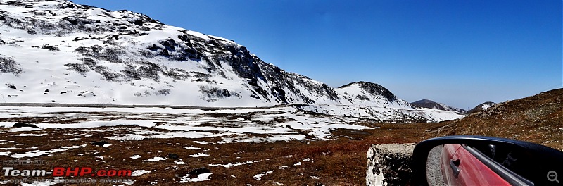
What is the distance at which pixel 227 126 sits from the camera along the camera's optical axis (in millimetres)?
55219

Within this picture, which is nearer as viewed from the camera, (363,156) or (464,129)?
(363,156)

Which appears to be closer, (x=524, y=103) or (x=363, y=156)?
(x=363, y=156)

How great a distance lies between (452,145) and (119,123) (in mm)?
54449

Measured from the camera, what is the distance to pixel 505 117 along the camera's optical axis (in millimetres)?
28328

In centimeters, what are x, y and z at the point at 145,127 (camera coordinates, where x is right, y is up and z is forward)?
(-2384, -597, 4669)

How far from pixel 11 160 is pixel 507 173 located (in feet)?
79.4

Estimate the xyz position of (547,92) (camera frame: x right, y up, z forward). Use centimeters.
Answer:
(3144, 4, 3156)

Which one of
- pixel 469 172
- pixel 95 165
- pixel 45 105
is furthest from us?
pixel 45 105

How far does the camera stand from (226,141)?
3425 centimetres

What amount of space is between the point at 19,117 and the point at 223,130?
133 feet

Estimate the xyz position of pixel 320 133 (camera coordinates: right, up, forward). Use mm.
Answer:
(7391, -7657, 50469)

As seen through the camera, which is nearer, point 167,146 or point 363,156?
point 363,156

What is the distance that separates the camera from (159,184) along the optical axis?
42.1 ft

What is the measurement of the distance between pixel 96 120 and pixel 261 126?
32531mm

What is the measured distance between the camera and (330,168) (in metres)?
14.7

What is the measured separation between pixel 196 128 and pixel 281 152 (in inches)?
1125

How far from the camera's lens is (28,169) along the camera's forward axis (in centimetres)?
1492

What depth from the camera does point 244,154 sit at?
24578mm

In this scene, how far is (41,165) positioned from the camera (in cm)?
1603

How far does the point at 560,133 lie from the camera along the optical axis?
18.1 m

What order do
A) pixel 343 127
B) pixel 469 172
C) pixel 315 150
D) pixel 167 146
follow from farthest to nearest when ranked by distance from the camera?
pixel 343 127 → pixel 167 146 → pixel 315 150 → pixel 469 172

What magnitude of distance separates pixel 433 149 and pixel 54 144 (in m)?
32.7
